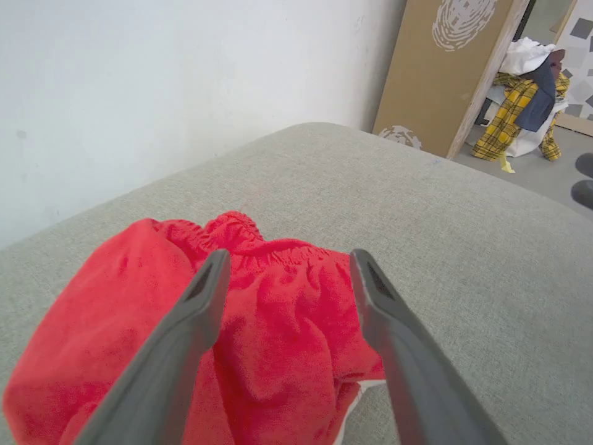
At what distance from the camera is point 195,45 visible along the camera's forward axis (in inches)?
18.42

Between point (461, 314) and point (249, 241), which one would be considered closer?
point (249, 241)

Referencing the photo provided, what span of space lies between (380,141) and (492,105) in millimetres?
1011

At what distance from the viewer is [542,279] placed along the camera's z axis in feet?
0.87

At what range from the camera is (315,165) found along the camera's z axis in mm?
398

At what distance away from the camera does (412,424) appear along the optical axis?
5.8cm

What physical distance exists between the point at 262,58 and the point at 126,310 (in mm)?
564

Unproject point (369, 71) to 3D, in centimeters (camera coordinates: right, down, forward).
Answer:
(21.7, -44.9, 91.6)

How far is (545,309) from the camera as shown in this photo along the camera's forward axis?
0.780 ft

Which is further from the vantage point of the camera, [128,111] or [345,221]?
[128,111]

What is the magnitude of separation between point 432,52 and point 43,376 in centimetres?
98.6

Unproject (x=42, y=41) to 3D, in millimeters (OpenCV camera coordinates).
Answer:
(-277, -198, 328)

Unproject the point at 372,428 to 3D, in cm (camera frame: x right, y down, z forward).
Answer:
(4.1, 11.2, 15.8)

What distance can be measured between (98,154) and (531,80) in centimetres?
140.4

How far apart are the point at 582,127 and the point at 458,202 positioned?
2.17 m

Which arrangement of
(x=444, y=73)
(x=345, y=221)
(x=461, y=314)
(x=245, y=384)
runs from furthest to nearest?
(x=444, y=73) > (x=345, y=221) > (x=461, y=314) > (x=245, y=384)

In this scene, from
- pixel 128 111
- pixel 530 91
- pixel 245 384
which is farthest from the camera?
pixel 530 91

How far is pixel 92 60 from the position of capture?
14.72 inches

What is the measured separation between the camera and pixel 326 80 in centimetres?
76.5

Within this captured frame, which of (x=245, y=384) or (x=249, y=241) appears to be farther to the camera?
(x=249, y=241)

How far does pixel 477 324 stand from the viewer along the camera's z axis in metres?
0.22

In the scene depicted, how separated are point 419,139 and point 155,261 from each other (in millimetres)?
967

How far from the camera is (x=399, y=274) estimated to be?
0.816 feet
